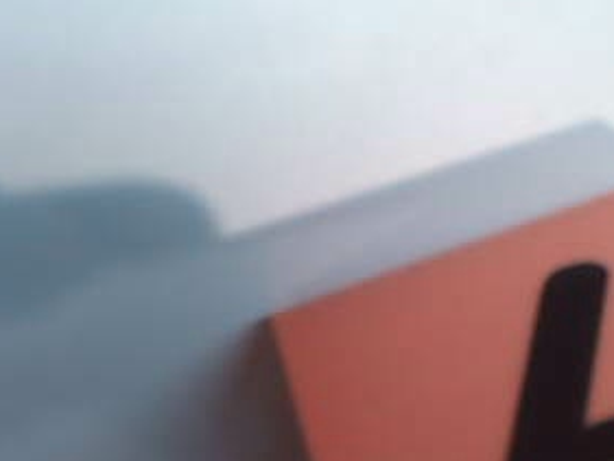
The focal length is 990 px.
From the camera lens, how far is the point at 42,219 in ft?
0.354

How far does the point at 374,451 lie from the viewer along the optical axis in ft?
0.270

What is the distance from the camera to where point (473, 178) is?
0.113 meters

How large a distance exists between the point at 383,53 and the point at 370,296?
0.088 feet

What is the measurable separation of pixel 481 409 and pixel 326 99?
4.0 cm

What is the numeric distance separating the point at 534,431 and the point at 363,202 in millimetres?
41

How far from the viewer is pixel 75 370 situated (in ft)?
0.379

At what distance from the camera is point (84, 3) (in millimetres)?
100

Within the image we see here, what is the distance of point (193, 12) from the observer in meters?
0.101

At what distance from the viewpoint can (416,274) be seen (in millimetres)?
113

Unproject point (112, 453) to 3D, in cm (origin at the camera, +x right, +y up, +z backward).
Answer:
(-2.3, -2.6, -12.1)

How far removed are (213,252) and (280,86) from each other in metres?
0.020

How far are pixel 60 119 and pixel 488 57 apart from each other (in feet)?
0.146

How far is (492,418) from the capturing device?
8.1 centimetres

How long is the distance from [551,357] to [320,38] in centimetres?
4.1

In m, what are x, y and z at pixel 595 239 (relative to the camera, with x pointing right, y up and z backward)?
(0.031, -0.001, -0.104)

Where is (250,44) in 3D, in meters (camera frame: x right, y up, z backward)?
(-0.005, 0.019, -0.103)

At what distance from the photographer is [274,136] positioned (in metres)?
0.108
